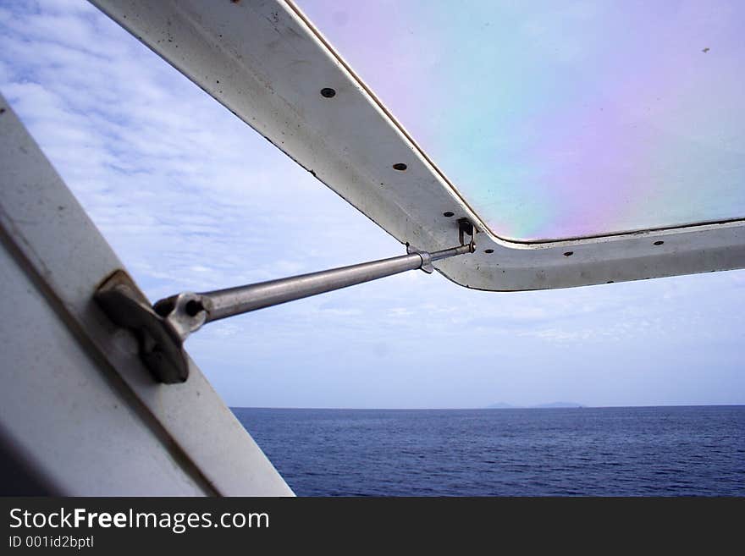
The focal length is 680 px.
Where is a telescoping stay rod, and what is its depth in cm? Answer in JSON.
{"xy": [234, 300], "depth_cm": 60.1}
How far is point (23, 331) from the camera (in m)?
0.51
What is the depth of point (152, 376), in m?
0.56
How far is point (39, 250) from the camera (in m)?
0.52
